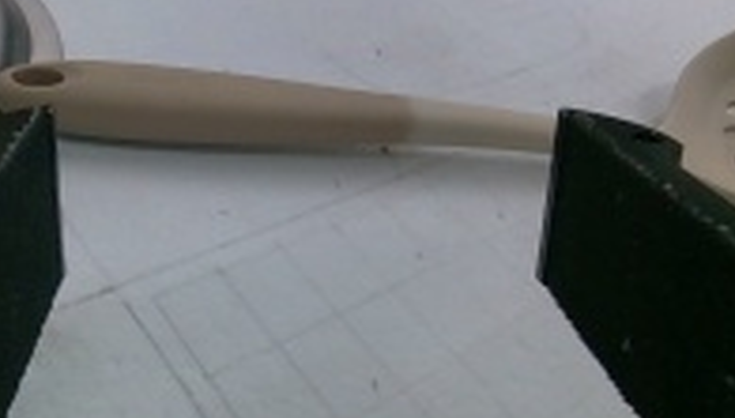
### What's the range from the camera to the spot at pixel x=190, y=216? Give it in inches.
approximately 8 inches

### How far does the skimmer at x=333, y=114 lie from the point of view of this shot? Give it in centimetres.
approximately 24 centimetres

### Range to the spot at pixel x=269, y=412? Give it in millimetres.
approximately 181 millimetres

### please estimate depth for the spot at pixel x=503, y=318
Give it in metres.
approximately 0.23 metres

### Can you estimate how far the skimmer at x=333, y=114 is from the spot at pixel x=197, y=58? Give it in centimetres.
approximately 6 centimetres

